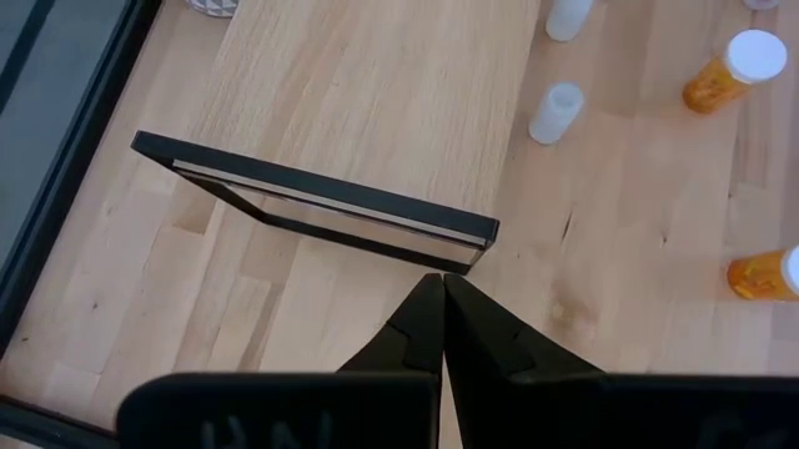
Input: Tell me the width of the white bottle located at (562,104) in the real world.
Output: 3.1 centimetres
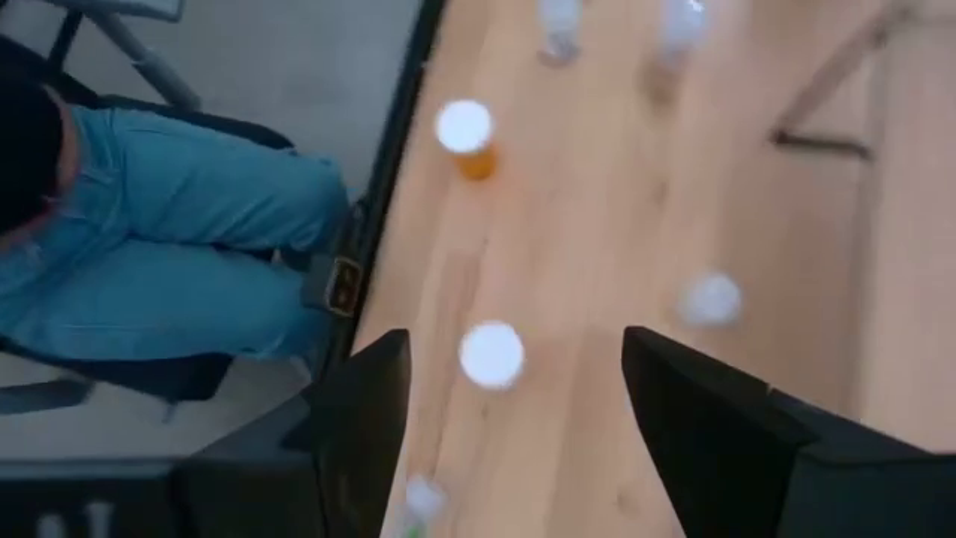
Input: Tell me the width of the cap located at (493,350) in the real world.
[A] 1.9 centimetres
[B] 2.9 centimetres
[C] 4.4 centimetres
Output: C
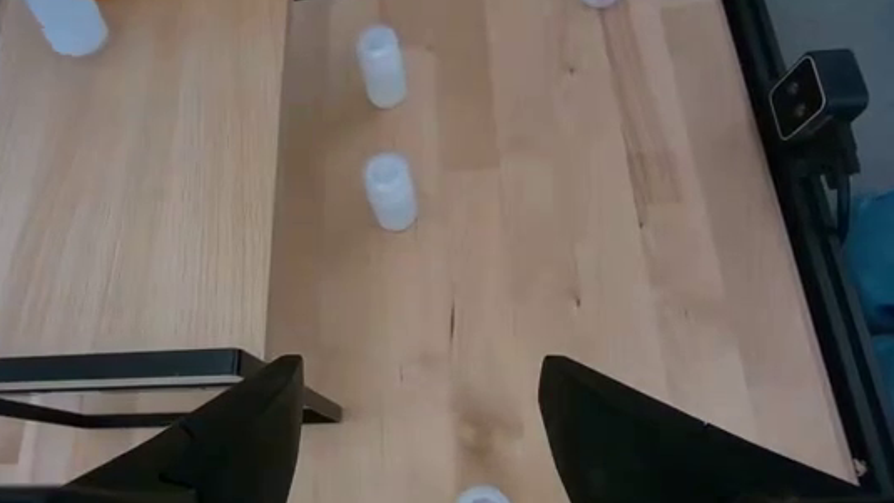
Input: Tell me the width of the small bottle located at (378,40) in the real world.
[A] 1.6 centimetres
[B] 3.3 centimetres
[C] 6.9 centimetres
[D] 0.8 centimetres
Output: B
